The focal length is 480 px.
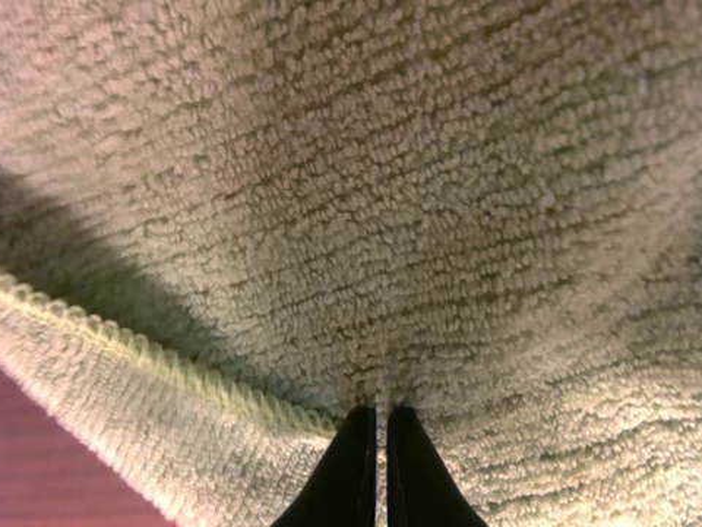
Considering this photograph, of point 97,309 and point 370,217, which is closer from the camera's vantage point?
point 370,217

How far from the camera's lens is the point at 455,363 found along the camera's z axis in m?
0.08

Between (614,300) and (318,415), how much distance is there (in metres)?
0.06

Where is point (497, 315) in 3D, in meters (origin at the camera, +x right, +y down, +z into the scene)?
(0.025, 0.009, 0.078)

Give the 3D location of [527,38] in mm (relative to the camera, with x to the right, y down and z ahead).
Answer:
(24, -30, 62)

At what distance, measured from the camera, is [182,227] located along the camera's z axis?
8.6 cm

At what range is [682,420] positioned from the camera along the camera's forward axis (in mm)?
78

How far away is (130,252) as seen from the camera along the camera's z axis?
91mm

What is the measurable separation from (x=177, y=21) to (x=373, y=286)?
0.05m

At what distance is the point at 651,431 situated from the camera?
0.08 m

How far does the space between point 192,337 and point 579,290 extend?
0.07 m

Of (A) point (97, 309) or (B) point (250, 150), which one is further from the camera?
(A) point (97, 309)

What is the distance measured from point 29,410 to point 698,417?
0.467 feet

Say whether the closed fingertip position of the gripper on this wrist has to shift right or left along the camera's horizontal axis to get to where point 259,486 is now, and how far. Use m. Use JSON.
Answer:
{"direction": "left", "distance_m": 0.025}

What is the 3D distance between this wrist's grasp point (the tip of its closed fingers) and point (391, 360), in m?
0.02

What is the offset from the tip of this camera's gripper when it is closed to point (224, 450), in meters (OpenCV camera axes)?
(-0.032, 0.006, 0.008)

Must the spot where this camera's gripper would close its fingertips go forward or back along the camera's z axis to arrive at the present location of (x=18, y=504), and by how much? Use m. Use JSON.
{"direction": "forward", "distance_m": 0.039}

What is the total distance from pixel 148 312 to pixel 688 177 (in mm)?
96

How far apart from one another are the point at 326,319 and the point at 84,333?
54 mm

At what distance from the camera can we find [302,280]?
8.3 centimetres

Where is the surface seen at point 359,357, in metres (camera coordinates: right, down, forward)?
(0.002, 0.017, 0.087)

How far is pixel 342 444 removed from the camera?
75 mm

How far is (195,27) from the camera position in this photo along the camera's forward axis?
71 millimetres

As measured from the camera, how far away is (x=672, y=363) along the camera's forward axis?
0.246 ft
